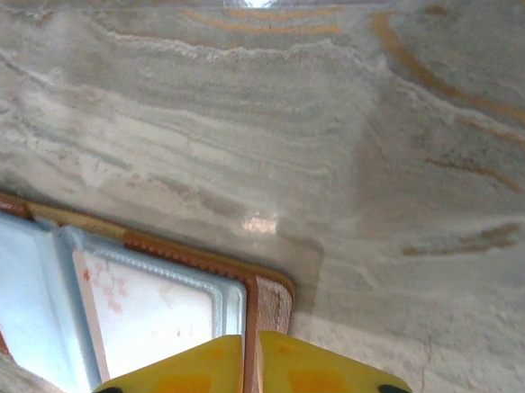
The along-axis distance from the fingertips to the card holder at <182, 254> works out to 2 centimeters.
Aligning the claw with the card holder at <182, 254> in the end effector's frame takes 2 centimeters left and 2 centimeters up.
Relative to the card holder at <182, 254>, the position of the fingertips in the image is lower.
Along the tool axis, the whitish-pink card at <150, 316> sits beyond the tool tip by 2 centimeters.
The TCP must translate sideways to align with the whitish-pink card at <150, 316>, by 3 centimeters left.
